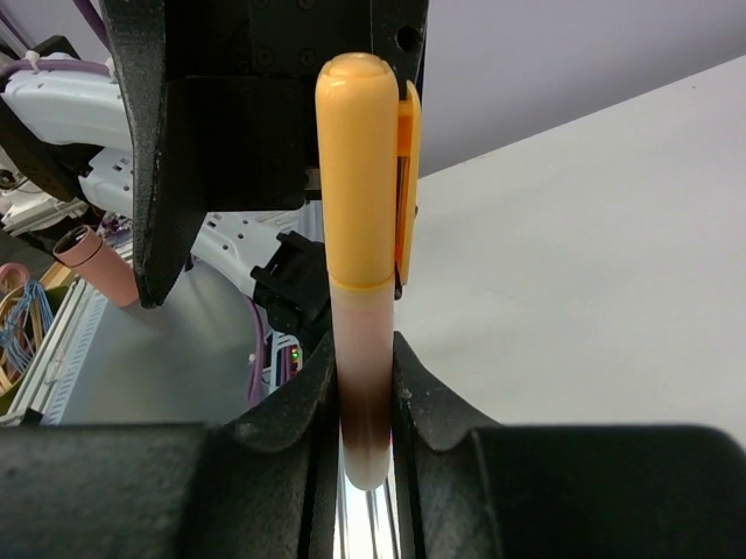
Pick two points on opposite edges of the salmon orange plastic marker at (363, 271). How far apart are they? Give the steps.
Physical size ≈ 1.4 cm
Opposite edges: (329, 271), (394, 271)
Size in pixels = 394 - 329 = 65 px
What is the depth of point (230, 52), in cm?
16.0
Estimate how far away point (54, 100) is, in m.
0.344
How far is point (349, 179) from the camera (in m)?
0.080
